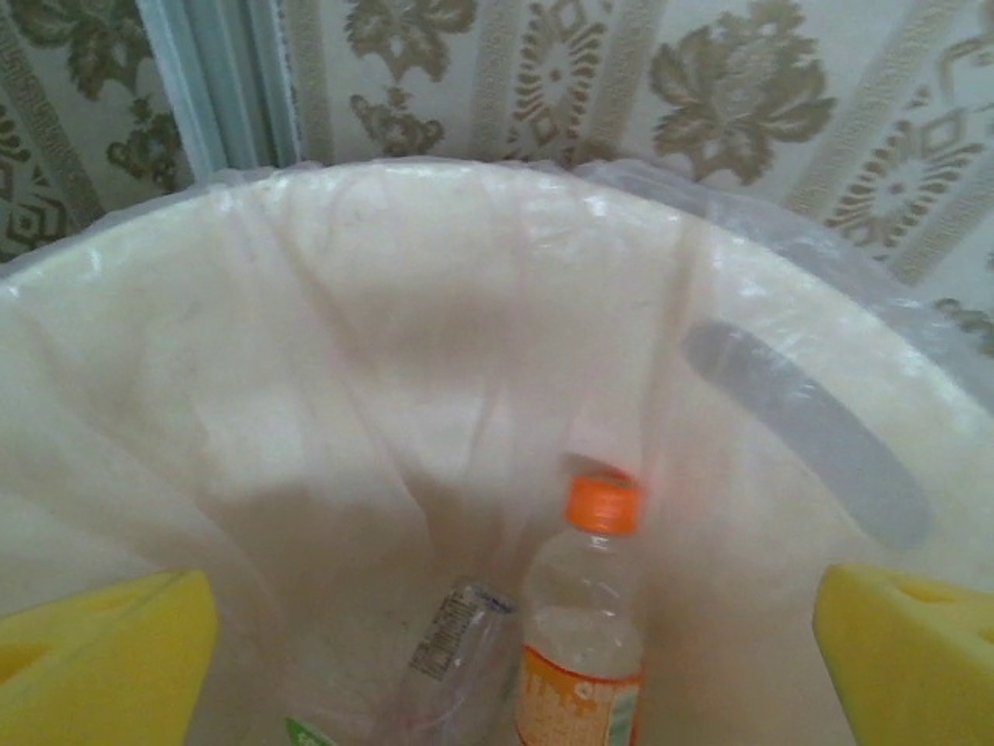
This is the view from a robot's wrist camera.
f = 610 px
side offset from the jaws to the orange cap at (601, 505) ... right by 37 mm
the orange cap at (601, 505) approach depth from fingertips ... 124 mm
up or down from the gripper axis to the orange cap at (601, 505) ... down
